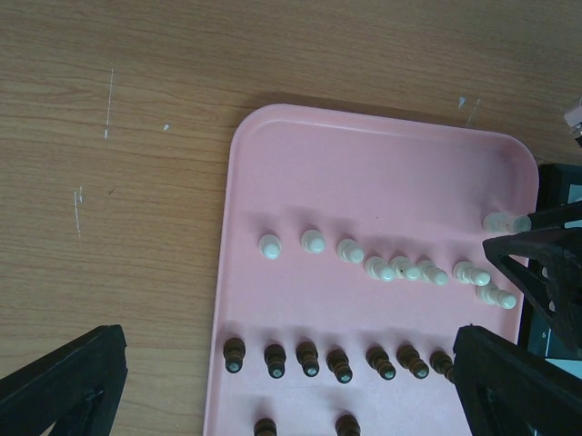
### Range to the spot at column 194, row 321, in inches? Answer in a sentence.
In this image, the depth of the spot at column 194, row 321 is roughly 9.9 inches.

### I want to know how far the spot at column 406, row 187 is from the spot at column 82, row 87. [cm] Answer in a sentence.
The real-world distance between the spot at column 406, row 187 and the spot at column 82, row 87 is approximately 23.4 centimetres.

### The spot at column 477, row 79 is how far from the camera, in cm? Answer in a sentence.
In this image, the depth of the spot at column 477, row 79 is roughly 26.0 centimetres.

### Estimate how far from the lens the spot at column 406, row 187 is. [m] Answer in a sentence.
The spot at column 406, row 187 appears at a camera distance of 0.257 metres.

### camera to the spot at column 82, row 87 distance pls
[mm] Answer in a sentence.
From where the picture was taken, the spot at column 82, row 87 is about 236 millimetres away.

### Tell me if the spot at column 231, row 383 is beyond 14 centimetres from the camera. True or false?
true

